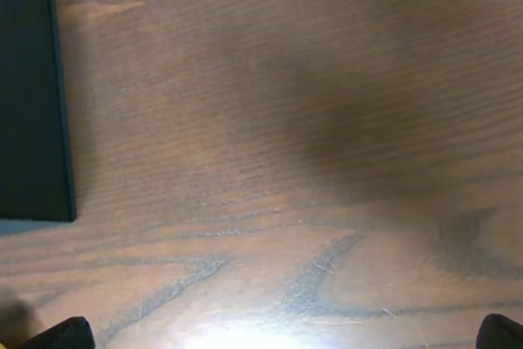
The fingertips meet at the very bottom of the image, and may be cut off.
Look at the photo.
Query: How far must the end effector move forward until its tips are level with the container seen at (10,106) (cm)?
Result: 14.3 centimetres.
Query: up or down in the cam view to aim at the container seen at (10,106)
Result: Up.
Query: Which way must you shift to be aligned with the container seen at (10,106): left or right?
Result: Left.
